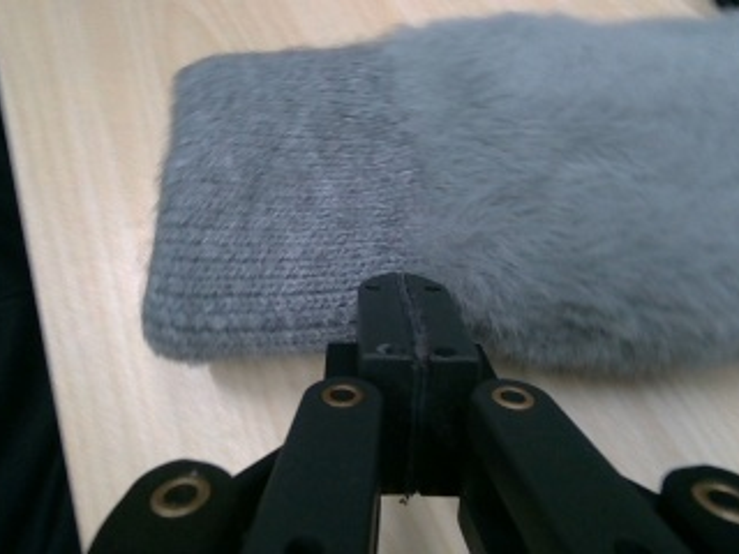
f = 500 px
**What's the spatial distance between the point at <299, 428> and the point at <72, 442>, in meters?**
Straight-line distance, the point at <299, 428> to the point at <72, 442>: 0.114m.

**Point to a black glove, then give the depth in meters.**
I can't spot any black glove.

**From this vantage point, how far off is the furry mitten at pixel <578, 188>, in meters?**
The distance between the camera and the furry mitten at pixel <578, 188> comes out to 0.151m.

